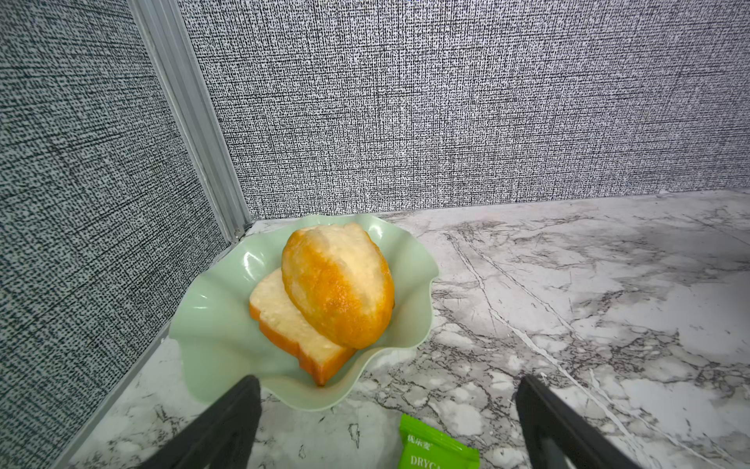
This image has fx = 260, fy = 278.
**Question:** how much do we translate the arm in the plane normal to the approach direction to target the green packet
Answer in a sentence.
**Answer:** The move is 3.5 cm to the right and 9.8 cm down.

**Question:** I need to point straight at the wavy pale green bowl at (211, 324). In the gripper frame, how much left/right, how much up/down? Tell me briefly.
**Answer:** Shift 14.5 cm to the left and 7.7 cm down.

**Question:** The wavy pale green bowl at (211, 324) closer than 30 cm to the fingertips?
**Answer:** Yes

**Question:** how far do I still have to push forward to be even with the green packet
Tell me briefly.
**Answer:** Approximately 2.8 cm.

